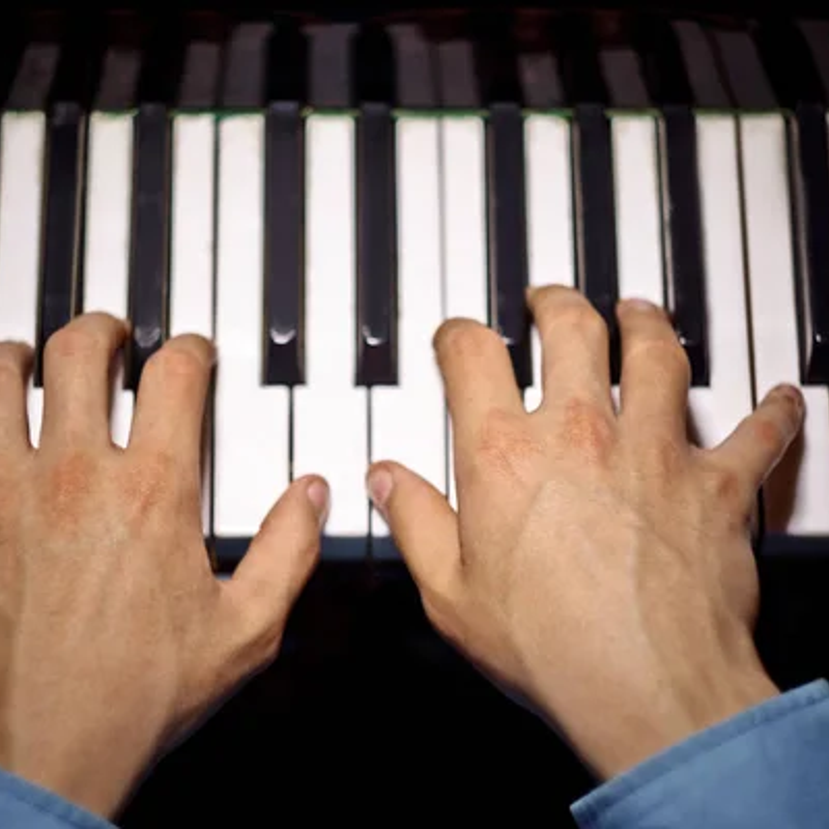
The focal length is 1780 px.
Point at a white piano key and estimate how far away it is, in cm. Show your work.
Pixel: (419, 320)
Edge pixels: (390, 552), (423, 121)
Apparent size = √((423 − 390)² + (552 − 121)²) = 432 px
Actual size ≈ 13.2 cm
Distance = focal length × actual size / apparent size = 1780 × 13.2 / 432 = 54.4 cm
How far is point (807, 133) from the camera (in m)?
0.557
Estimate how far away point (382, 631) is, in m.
0.638
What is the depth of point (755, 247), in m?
0.552
